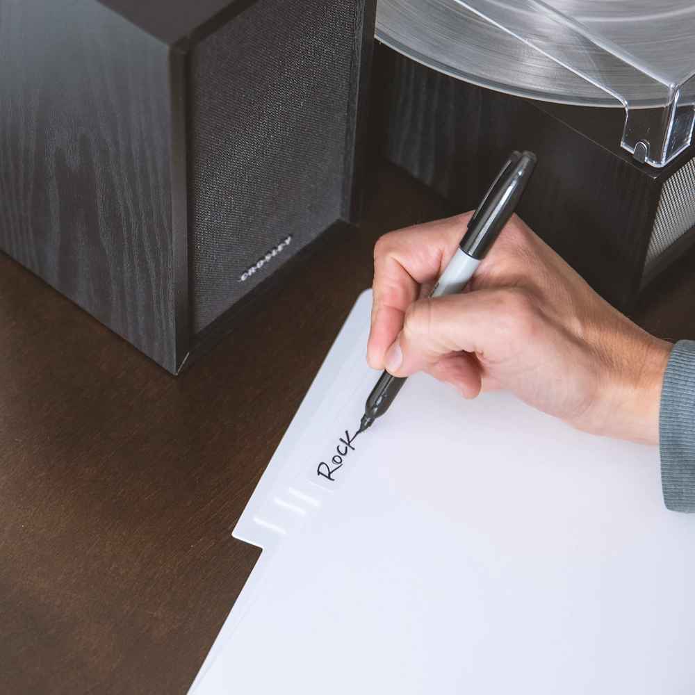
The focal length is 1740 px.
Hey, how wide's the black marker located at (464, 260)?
~10 mm.
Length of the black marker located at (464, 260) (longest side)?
~137 mm.
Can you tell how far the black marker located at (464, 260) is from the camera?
~734 mm.
